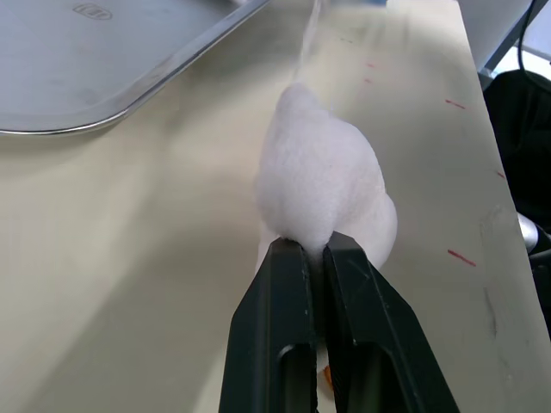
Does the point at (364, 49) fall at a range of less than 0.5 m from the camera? yes
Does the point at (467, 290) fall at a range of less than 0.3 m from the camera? yes
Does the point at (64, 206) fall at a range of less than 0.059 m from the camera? no
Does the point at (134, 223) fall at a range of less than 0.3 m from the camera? yes
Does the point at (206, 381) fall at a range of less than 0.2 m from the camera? yes
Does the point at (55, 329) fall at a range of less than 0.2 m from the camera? yes
